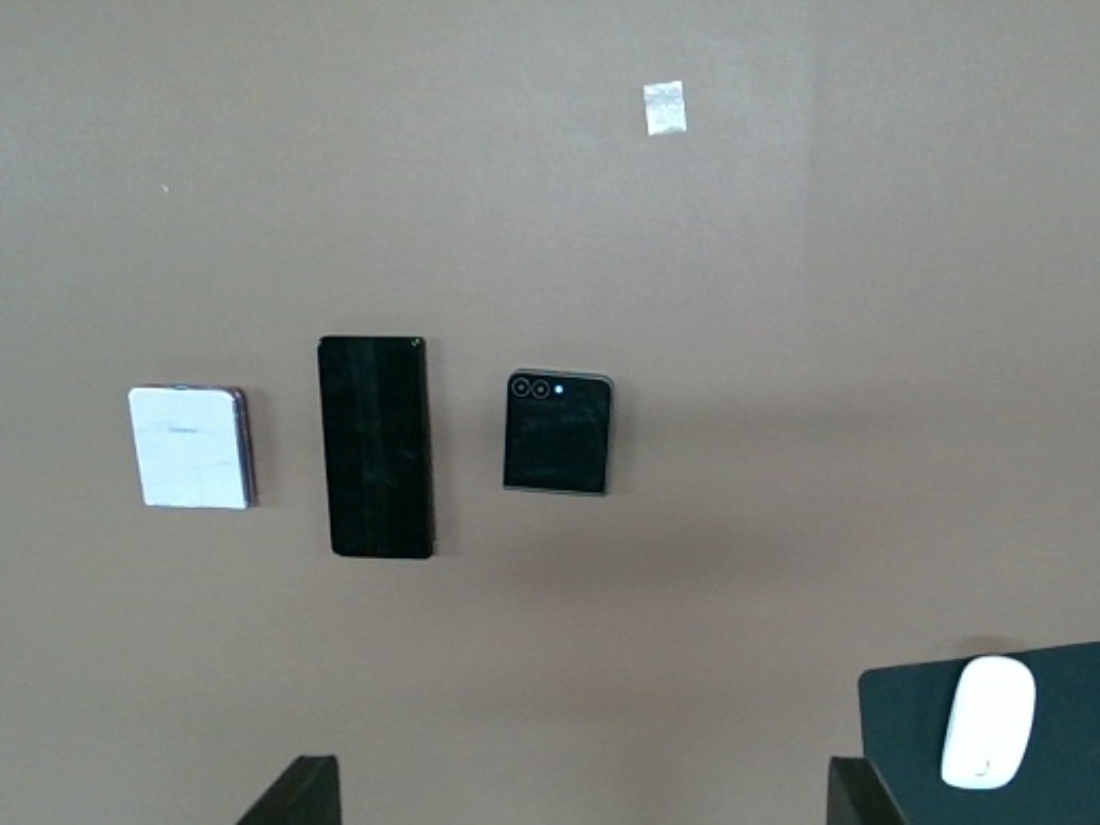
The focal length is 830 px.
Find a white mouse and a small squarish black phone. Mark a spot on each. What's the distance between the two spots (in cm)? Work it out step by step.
White mouse: pixel (994, 702), depth ≈ 60.5 cm
Small squarish black phone: pixel (557, 433), depth ≈ 57.3 cm
Difference across the image ≈ 37.4 cm
Depth difference = 60.5 - 57.3 = 3.2 cm
Total distance = sqrt(difference across the image^2 + depth difference^2) = sqrt(37.4^2 + 3.2^2) = 37.5 cm
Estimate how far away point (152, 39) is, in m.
0.512
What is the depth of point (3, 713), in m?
0.644
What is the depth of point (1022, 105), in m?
0.512
